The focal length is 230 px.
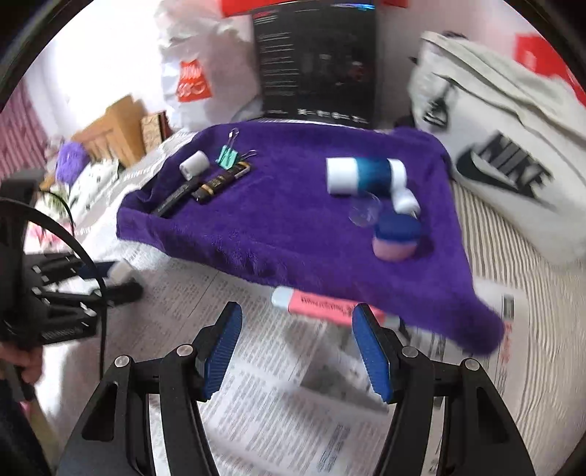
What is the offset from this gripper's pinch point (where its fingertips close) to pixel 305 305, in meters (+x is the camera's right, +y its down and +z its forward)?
(0.004, 0.001, 0.017)

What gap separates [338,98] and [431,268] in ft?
1.002

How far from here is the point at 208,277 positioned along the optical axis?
0.589ft

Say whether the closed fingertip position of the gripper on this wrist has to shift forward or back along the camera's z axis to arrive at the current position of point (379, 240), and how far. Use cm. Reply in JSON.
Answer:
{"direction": "forward", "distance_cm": 2.4}

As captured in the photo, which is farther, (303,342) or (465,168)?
(465,168)

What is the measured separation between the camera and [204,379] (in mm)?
64

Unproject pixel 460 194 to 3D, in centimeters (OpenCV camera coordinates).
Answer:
(19.9, -6.6, 21.8)

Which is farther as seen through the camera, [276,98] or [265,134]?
[276,98]

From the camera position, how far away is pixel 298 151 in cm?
27.8

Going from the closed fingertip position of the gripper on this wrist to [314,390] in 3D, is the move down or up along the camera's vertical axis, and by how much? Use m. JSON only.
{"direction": "down", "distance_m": 0.051}

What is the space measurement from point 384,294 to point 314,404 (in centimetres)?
8.0

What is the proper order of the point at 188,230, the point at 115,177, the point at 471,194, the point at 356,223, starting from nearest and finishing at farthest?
the point at 188,230 < the point at 356,223 < the point at 471,194 < the point at 115,177

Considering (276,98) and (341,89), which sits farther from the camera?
(276,98)

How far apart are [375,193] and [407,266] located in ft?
0.264

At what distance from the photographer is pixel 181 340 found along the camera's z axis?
14.4 cm

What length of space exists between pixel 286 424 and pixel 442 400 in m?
0.103

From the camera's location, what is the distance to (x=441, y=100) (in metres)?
0.178

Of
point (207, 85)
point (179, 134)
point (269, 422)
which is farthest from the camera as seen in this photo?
point (179, 134)

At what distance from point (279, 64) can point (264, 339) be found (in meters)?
0.402

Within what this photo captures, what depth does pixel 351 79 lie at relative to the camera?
0.269m

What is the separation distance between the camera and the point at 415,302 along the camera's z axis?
119 millimetres

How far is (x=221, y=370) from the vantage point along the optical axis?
0.079 metres

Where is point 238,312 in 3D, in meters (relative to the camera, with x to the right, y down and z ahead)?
(-0.031, 0.033, 0.112)

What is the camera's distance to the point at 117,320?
0.500 feet

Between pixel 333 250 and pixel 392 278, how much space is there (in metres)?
0.065

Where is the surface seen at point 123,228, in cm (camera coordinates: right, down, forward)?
(-20.9, -2.4, 21.1)

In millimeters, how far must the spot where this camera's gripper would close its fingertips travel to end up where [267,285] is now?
44
